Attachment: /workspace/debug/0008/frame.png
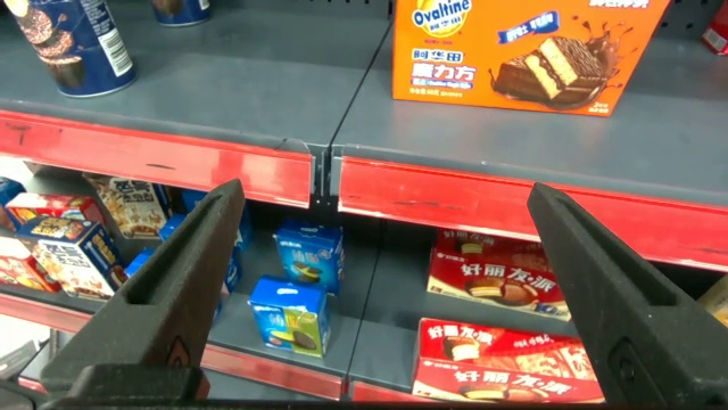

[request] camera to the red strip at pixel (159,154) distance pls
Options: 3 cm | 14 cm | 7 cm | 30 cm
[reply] 30 cm
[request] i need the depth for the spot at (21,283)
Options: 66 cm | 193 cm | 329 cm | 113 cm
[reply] 66 cm
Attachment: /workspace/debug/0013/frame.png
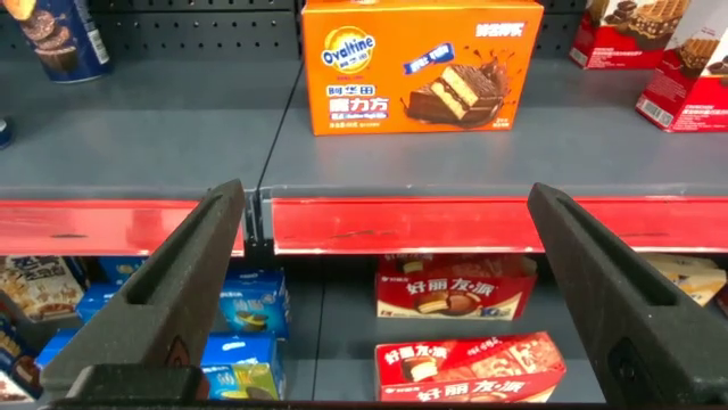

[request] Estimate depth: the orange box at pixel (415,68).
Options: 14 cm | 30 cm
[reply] 30 cm
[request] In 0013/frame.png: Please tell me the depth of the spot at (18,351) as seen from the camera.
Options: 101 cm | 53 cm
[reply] 53 cm
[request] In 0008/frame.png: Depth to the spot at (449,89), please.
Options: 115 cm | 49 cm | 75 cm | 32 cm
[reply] 32 cm
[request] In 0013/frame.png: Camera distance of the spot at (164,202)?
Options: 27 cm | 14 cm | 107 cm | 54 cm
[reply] 27 cm
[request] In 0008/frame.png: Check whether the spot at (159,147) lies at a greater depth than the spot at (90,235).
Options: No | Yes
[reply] No
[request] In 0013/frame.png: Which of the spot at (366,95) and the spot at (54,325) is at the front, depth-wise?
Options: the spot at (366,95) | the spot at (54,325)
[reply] the spot at (366,95)
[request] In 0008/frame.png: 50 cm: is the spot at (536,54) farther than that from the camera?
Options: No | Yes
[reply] No
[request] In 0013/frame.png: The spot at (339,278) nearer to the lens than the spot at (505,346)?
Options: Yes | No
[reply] No
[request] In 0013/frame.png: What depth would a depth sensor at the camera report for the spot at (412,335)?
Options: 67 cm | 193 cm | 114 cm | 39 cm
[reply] 67 cm
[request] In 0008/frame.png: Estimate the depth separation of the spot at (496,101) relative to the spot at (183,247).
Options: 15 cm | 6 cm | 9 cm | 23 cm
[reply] 23 cm
